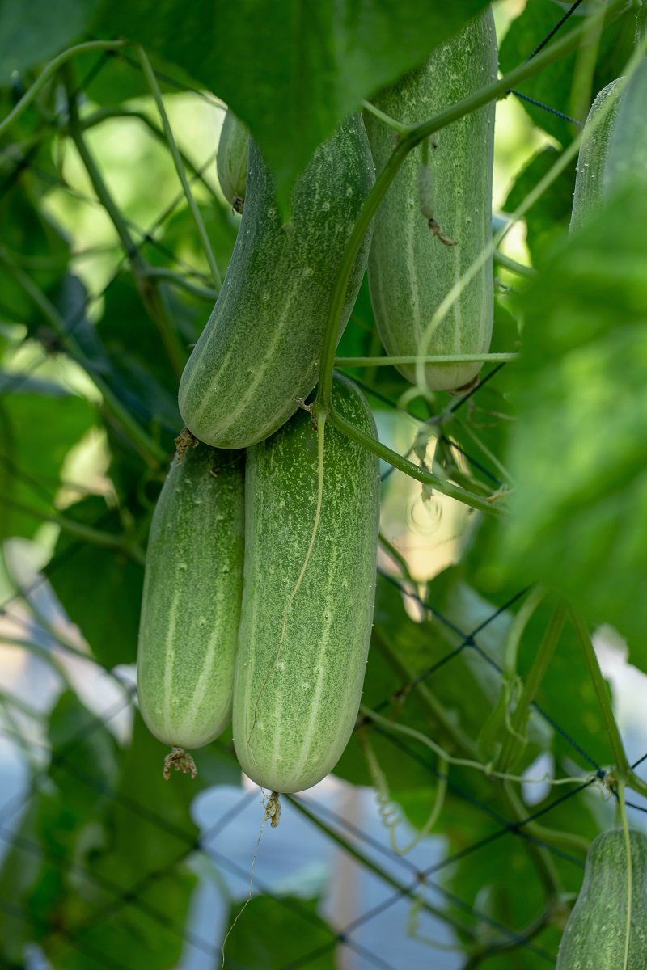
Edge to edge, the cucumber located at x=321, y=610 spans 4.9 cm.
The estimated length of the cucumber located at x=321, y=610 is 16.0 cm.
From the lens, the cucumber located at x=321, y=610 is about 60.1 cm away.
